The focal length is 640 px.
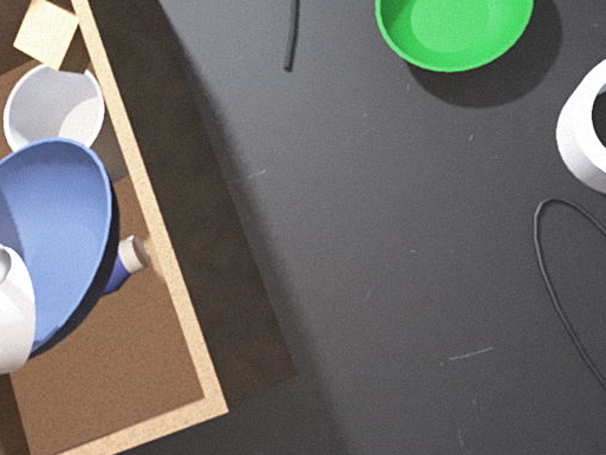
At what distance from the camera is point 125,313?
21.98 inches

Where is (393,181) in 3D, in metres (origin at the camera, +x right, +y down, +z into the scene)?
(0.075, -0.039, 0.543)

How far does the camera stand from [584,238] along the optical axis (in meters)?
0.515

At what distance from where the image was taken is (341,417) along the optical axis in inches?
20.59

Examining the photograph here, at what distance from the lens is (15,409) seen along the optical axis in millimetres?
557

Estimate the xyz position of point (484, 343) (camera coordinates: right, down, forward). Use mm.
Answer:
(140, 90, 515)

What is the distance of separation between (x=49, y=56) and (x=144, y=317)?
234 millimetres

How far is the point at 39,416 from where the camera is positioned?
55.7 cm

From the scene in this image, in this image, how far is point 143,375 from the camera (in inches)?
21.59

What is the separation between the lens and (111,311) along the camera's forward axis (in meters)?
0.561

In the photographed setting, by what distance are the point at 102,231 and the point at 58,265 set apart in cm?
4.7

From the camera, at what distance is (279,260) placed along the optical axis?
54.8cm
